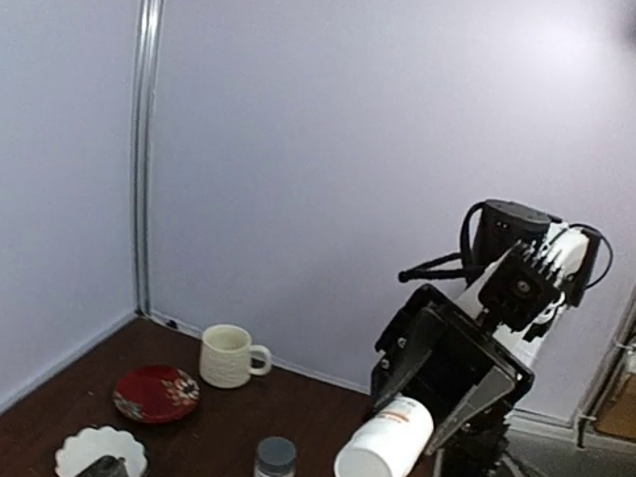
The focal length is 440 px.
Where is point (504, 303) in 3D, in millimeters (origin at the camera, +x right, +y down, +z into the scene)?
(106, 36, 235)

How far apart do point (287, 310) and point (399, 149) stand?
15.62 inches

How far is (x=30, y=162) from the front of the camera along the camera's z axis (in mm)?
640

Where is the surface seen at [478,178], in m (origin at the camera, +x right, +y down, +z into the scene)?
(0.270, -0.102, 0.710)

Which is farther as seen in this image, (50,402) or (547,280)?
(50,402)

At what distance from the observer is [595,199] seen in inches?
25.52

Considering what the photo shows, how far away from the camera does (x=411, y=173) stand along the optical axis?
746mm

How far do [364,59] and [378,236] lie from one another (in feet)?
1.029

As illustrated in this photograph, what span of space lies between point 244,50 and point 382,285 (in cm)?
51.3

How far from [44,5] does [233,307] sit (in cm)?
71.1

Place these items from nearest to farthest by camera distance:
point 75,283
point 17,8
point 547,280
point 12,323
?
point 547,280, point 17,8, point 12,323, point 75,283

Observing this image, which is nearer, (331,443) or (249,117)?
(331,443)

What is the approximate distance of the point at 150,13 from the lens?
801mm

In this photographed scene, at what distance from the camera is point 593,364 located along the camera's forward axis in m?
0.718

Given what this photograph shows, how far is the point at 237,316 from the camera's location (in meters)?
0.952

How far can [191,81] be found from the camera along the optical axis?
0.833 m

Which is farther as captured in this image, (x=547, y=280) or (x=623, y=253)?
(x=623, y=253)

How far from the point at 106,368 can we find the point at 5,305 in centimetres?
23.5

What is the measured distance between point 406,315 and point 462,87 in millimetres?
523

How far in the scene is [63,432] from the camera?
0.594 m

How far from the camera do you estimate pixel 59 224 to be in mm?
734

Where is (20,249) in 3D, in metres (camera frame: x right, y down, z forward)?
(-0.513, 0.014, 0.649)

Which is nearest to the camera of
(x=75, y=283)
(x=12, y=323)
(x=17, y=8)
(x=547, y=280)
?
(x=547, y=280)
